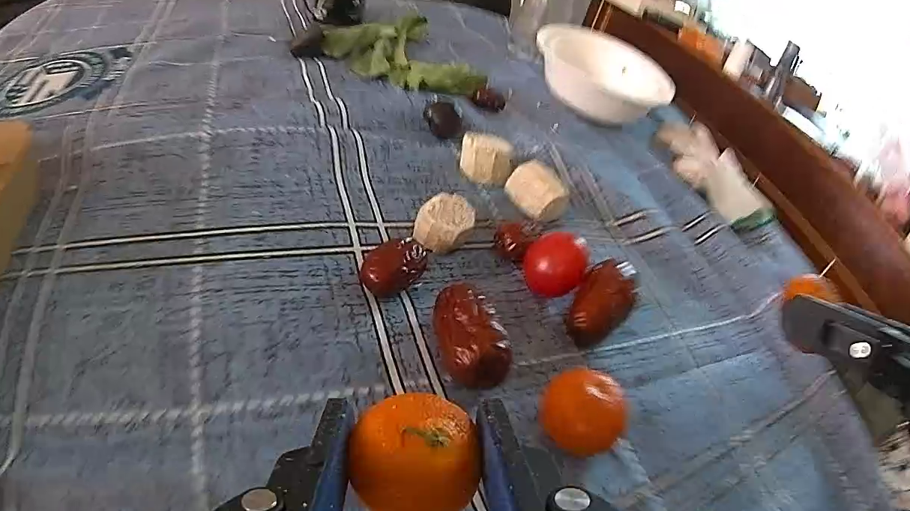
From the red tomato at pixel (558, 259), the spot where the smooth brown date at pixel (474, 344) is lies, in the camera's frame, 4 cm left, 3 cm down and 4 cm back.
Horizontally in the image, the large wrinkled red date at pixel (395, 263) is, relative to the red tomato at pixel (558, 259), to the left.
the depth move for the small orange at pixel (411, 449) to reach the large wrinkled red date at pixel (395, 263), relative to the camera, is farther
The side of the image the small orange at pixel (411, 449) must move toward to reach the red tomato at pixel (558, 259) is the right.
